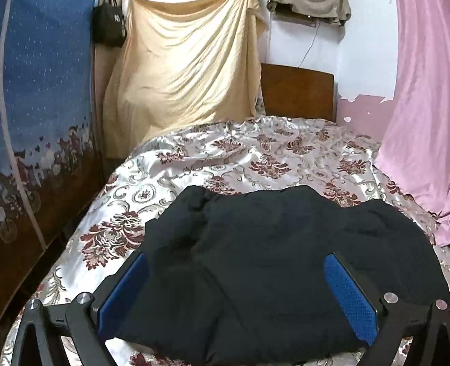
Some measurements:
Of the black garment seen at column 274, row 262 and the spot at pixel column 169, row 198, the lower depth value goes to the black garment seen at column 274, row 262.
Of the spot at pixel column 136, row 346 and the spot at pixel column 331, row 29, the lower depth value goes to the spot at pixel column 136, row 346.
Of the spot at pixel column 100, row 134 and the spot at pixel column 292, row 39, the lower depth value goes to the spot at pixel column 100, row 134.
Of the spot at pixel column 274, row 25 and the spot at pixel column 406, row 218, the lower depth value goes to the spot at pixel column 406, row 218.
